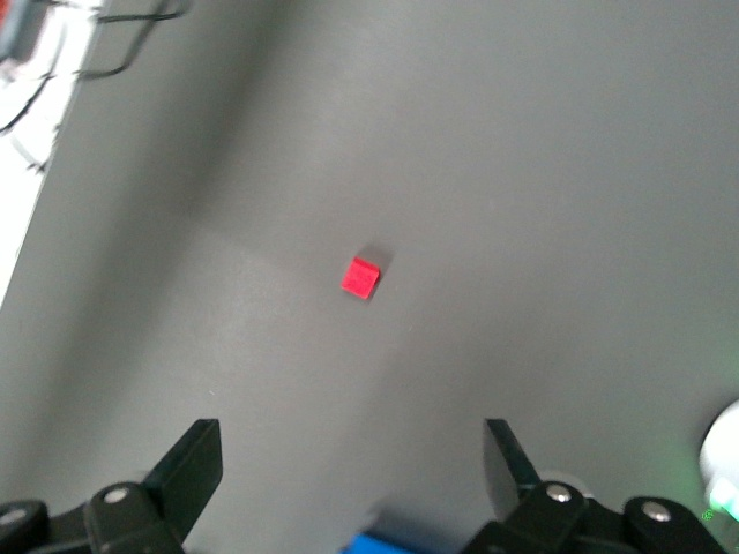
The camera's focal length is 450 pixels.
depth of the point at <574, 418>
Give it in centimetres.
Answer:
Roughly 61.5 centimetres
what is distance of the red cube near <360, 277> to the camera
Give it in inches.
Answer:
Roughly 22.4 inches
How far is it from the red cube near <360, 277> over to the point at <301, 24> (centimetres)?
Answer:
Roughly 30.8 centimetres
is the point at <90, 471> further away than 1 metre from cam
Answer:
No
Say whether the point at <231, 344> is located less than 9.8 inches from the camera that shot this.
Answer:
No
